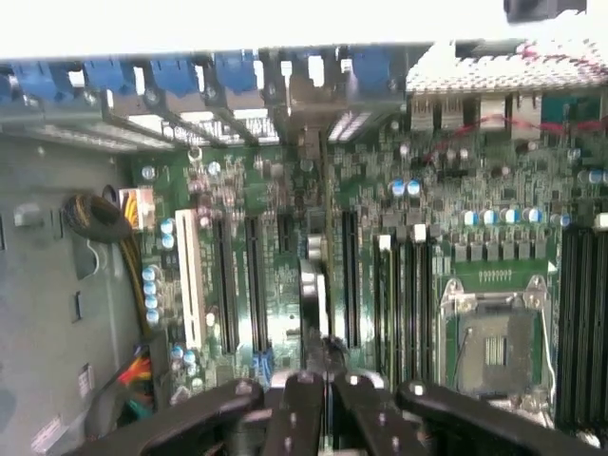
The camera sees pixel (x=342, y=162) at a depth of 23.6 centimeters.
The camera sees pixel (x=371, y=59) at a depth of 11.1 centimeters.
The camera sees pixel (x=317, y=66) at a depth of 12.3 centimeters.
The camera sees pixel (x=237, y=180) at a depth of 23.7 centimeters.
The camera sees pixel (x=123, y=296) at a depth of 23.2 centimeters.
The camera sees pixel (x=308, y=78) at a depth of 12.5 centimeters.
